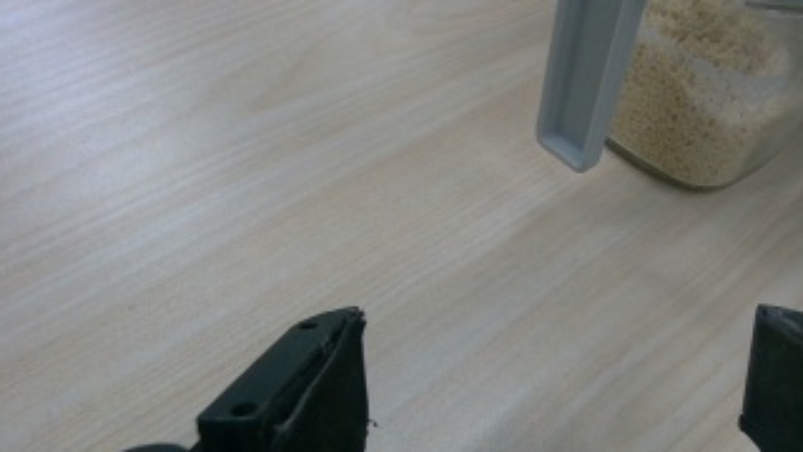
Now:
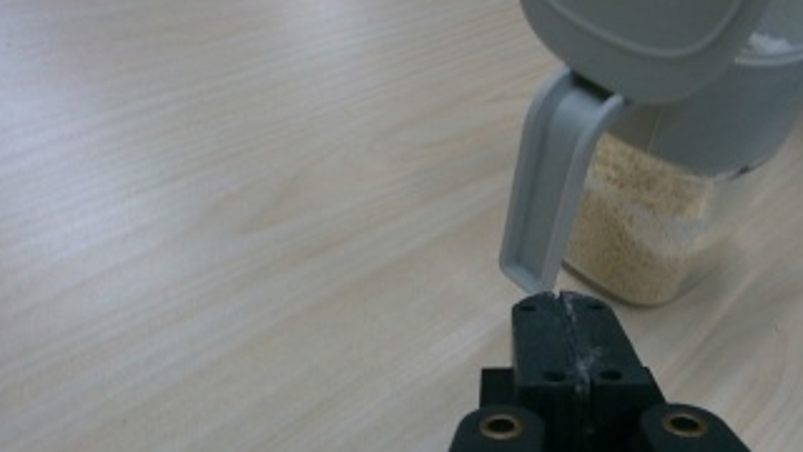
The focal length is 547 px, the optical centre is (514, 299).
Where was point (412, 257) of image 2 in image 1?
[438, 136]
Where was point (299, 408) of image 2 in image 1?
[316, 294]
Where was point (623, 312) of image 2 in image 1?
[677, 195]
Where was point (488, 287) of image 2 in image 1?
[522, 168]
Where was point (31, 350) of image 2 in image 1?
[32, 232]
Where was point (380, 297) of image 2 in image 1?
[402, 178]
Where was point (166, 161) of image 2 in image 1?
[167, 36]
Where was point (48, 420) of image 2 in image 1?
[53, 303]
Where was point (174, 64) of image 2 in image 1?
out of view
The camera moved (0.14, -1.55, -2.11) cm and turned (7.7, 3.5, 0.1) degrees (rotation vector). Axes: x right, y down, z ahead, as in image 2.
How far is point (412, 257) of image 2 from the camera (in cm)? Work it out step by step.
In image 1: (438, 136)
Lens distortion: small
With the camera's turn undone = (438, 136) rotated by (-7.7, -3.5, -0.1) degrees = (406, 212)
Parallax in y = 212 - 257 = -45 px
Pixels from centre = 212 - 299 = -87 px
Depth = (focal length * move down - pixels from centre * move ahead) / parallax = (547 * (-1.55) - (-87) * (-2.11)) / (-45) = (-847.85 - 183.57) / (-45) = -1031.42 / (-45) = 22.9 cm
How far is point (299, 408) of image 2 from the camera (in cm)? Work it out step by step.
In image 1: (316, 294)
Lens distortion: small
With the camera's turn undone = (316, 294) rotated by (-7.7, -3.5, -0.1) degrees = (276, 369)
Parallax in y = 369 - 408 = -39 px
Pixels from centre = 369 - 299 = 70 px
Depth = (focal length * move down - pixels from centre * move ahead) / parallax = (547 * (-1.55) - 70 * (-2.11)) / (-39) = (-847.85 - (-147.7)) / (-39) = -700.15 / (-39) = 18.0 cm
